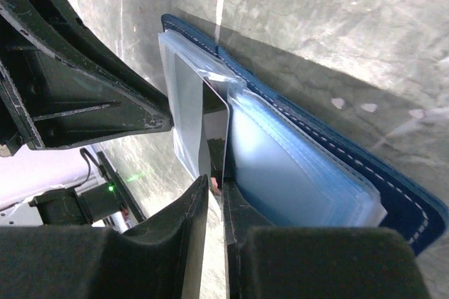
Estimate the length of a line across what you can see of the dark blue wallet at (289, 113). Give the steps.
Physical size: about 15.6 cm
Endpoints: (168, 14), (439, 236)
Size in the image = sqrt((439 - 168)^2 + (236 - 14)^2) = 350 px
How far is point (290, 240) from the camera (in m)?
0.032
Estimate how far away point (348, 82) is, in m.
0.088
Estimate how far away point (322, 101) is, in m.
0.098
